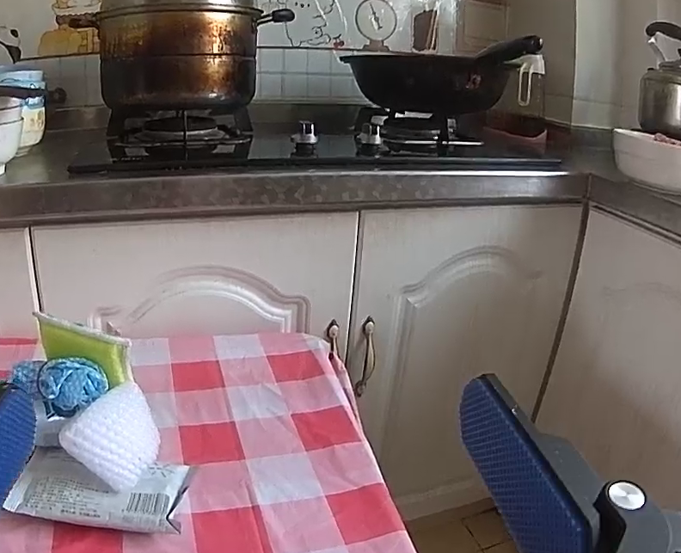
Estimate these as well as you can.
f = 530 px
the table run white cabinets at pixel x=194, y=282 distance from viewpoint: 635 mm
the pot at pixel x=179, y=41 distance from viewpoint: 657 mm
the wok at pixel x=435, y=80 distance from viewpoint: 781 mm
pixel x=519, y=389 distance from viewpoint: 921 mm
